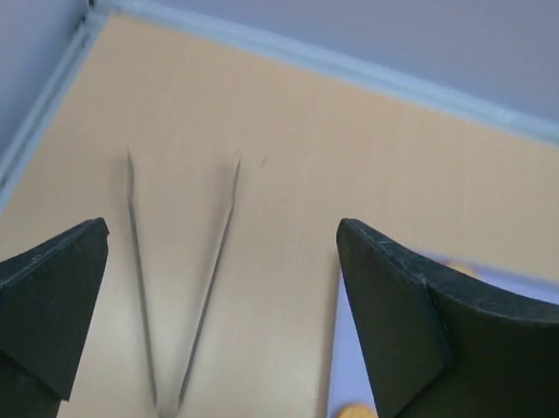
What lateral offset separates the orange cookie at x=357, y=417 from the gripper's fingertips?
Right by 115 millimeters
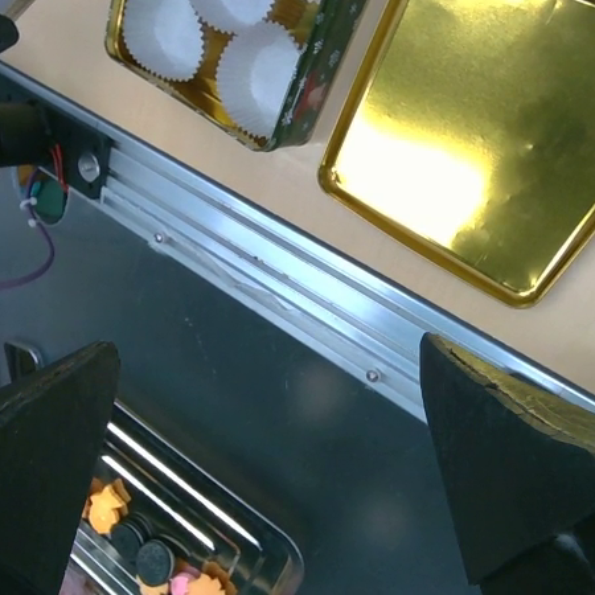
What lateral offset separates the metal tray at x=518, y=91 from the gripper's fingertips?
Right by 145 millimeters
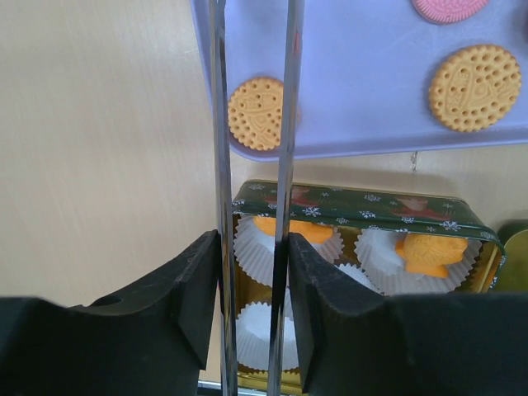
What lateral offset separates the orange cookie at x=475, y=87 from the gripper's fingertips?
Right by 127 millimeters
